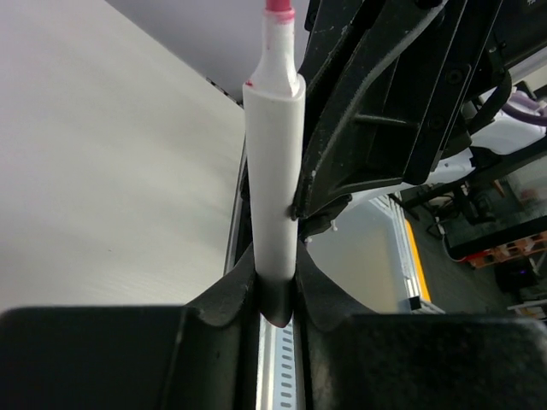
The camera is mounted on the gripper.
In terms of distance to the camera, between the spot at pixel (398, 59) and the spot at pixel (471, 178) the larger belongs to the spot at pixel (471, 178).
The depth of the spot at pixel (438, 273) exceeds that of the spot at pixel (443, 71) by 3.197 m.
The estimated depth of the spot at pixel (391, 207) from the camera is 0.941 m.
The Euclidean distance from the spot at pixel (391, 207) to the spot at pixel (290, 397) measures 0.651 m.
Looking through the camera, the spot at pixel (242, 239) is about 0.460 m away.
From the lens, the spot at pixel (290, 397) is about 0.414 m away.
